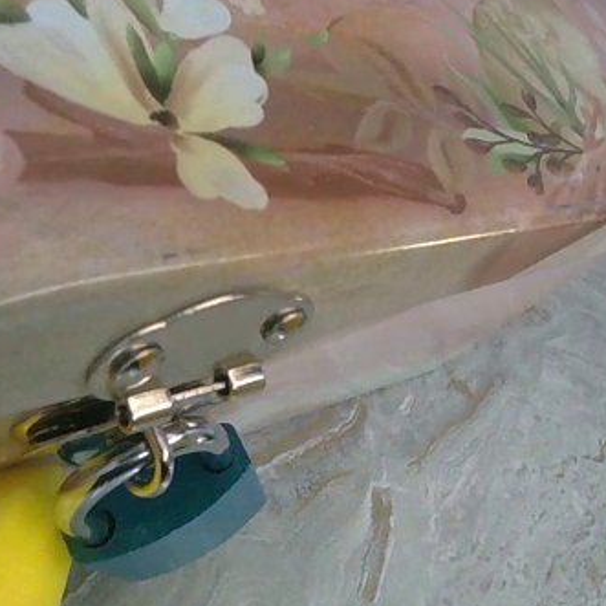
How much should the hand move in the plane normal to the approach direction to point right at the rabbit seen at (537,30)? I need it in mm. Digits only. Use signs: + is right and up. 32, 51
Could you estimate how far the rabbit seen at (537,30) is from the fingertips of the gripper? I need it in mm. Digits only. 83
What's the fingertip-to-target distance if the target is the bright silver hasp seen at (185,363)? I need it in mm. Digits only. 36
